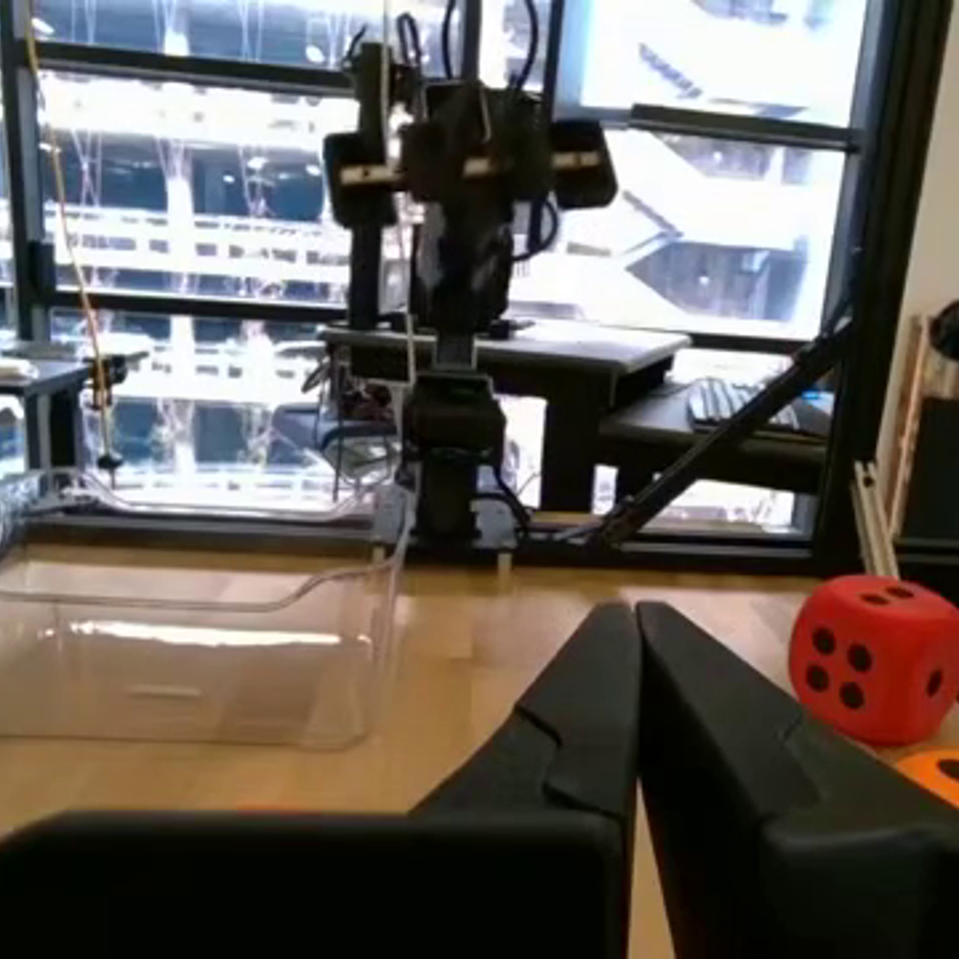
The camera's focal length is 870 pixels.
If this photo were printed and then turned round through a half circle, which side would the red die located at (877, 656) be on, right or left? Answer: Left.
Suppose the picture were reflected as in a mirror. Where would the gripper sit relative to the red die located at (877, 656), left or right? Answer: Right.
